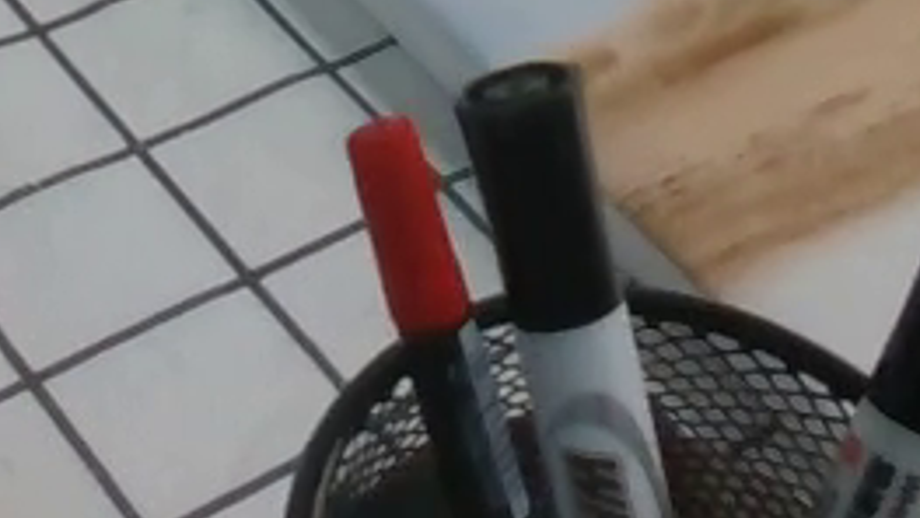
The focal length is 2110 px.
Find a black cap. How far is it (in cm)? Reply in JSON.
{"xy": [519, 113], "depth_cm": 25.5}
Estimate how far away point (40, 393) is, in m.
0.376
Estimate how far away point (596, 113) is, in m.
0.420
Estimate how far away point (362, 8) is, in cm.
46.2
